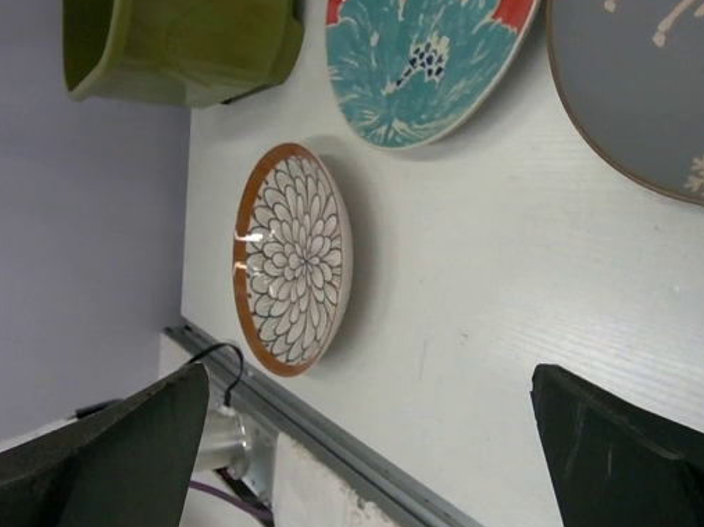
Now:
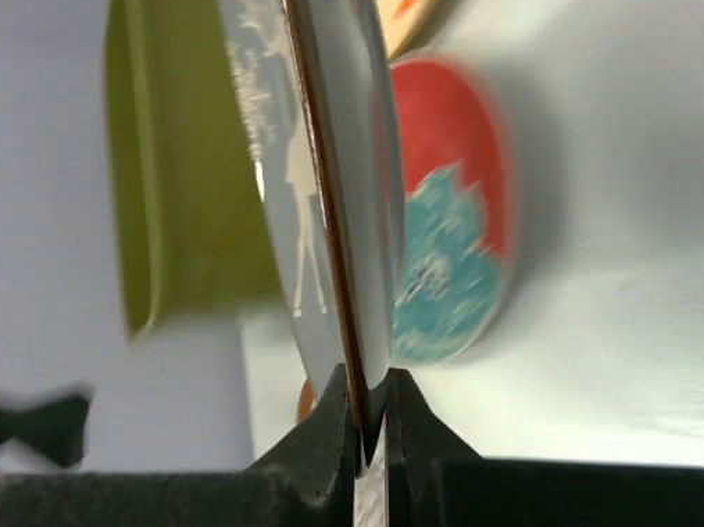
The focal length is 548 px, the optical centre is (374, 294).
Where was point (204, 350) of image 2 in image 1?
[142, 136]
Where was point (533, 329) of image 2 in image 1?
[497, 132]
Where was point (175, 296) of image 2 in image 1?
[130, 40]
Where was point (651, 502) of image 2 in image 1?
on the gripper
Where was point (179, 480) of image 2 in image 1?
on the gripper
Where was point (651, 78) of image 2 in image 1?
out of view
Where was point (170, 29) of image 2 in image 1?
out of view
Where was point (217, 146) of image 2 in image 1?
out of view
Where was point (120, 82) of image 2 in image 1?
out of view
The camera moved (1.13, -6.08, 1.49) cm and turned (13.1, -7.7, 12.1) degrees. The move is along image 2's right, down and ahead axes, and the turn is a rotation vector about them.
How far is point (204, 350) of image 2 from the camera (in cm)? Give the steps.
In image 1: (142, 136)
Lens distortion: small
Without the rotation = (142, 136) rotated by (-13.1, 7.7, -12.1) degrees = (217, 309)
Shift in y = 309 - 350 = -41 px
Pixels from centre = 309 - 294 = 15 px
Depth = (focal length * move down - pixels from centre * move ahead) / shift = (548 * (-6.08) - 15 * 1.49) / (-41) = (-3331.84 - 22.35) / (-41) = -3354.19 / (-41) = 81.8 cm
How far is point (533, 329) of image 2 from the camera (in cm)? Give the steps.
In image 1: (497, 132)
Lens distortion: small
Without the rotation = (497, 132) rotated by (-13.1, 7.7, -12.1) degrees = (545, 228)
Shift in y = 228 - 329 = -101 px
Pixels from centre = 228 - 294 = -66 px
Depth = (focal length * move down - pixels from centre * move ahead) / shift = (548 * (-6.08) - (-66) * 1.49) / (-101) = (-3331.84 - (-98.34)) / (-101) = -3233.5 / (-101) = 32.0 cm
